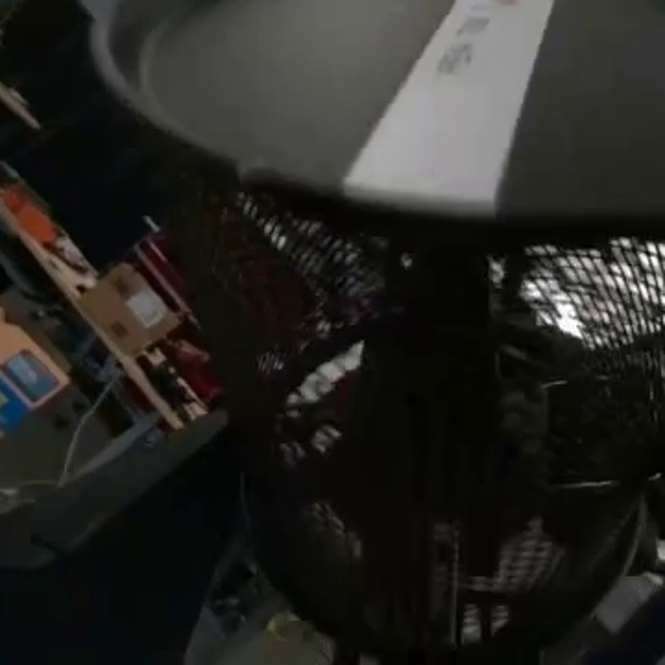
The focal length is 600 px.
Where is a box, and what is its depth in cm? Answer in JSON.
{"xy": [122, 307], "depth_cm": 262.0}
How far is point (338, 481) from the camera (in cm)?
8.0
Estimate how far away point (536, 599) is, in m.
0.09
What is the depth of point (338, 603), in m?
0.09
